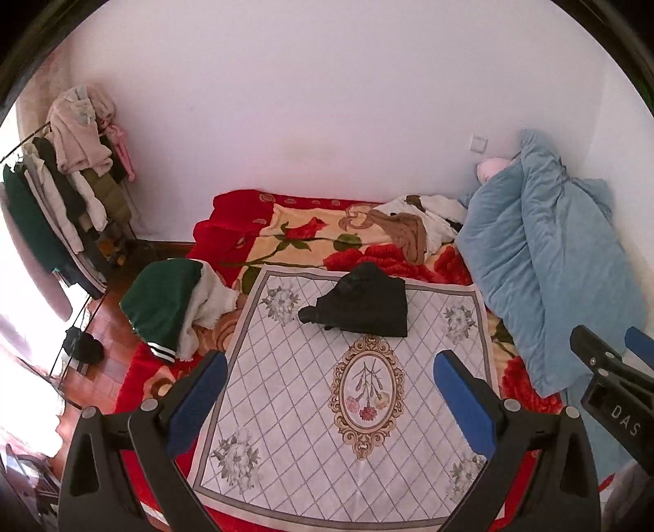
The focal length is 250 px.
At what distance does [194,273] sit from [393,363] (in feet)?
2.281

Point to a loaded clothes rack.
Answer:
[70, 197]

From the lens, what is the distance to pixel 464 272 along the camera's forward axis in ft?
3.178

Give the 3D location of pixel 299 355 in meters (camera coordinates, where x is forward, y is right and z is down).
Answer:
(0.736, -0.075, 0.229)

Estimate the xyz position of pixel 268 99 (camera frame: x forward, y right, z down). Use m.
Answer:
(0.916, -0.256, -0.828)

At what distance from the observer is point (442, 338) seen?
2.563ft

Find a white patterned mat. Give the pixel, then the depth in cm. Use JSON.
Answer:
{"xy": [327, 430], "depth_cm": 59.3}

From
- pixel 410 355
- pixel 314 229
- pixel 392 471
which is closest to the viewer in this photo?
pixel 392 471

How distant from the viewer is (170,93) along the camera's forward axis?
0.833 m

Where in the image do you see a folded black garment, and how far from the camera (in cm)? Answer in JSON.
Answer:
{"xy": [362, 303], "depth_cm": 79.5}

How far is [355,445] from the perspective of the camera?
56.5 centimetres

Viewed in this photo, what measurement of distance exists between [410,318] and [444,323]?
137 mm

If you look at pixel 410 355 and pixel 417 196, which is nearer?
pixel 410 355

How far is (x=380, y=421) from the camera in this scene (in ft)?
2.005

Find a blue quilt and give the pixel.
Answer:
[548,262]

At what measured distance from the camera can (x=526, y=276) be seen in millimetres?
758

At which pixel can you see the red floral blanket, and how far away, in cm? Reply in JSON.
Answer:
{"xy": [294, 237], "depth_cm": 104.9}

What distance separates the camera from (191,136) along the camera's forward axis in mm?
1057

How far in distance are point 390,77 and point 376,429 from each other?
4.268 feet

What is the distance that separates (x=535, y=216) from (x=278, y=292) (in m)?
1.125

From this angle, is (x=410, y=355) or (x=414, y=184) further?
(x=414, y=184)

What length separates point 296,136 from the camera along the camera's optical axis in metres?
1.057
